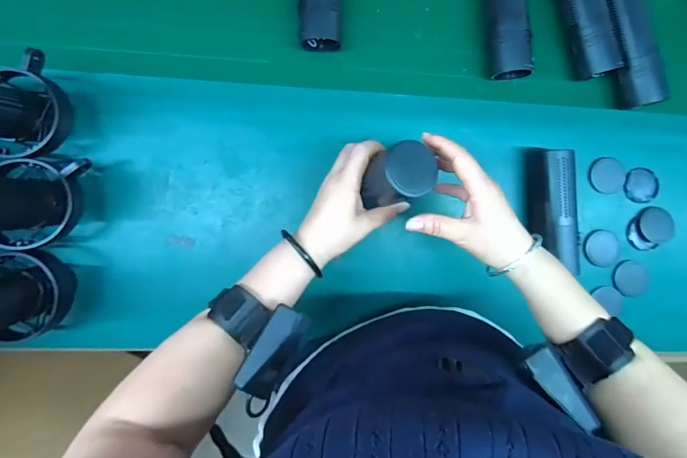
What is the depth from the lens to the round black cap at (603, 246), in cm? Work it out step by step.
Edges: (601, 229), (601, 267)
Actual size parallel to the image plane ≈ 5.3 cm
Size in the image = 267 - 229 = 38 px
Focal length ≈ 390 px
Distance = focal length * actual size / size in the image = 390 * 5.3 / 38 = 54.4 cm
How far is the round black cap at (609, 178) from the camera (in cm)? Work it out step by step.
Edges: (587, 175), (626, 175)
Actual size parallel to the image plane ≈ 5.4 cm
Size in the image = 626 - 587 = 39 px
Distance = focal length * actual size / size in the image = 390 * 5.4 / 39 = 54.0 cm
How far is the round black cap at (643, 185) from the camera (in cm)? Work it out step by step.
Edges: (622, 186), (659, 186)
Actual size parallel to the image plane ≈ 5.2 cm
Size in the image = 659 - 622 = 37 px
Distance = focal length * actual size / size in the image = 390 * 5.2 / 37 = 54.8 cm
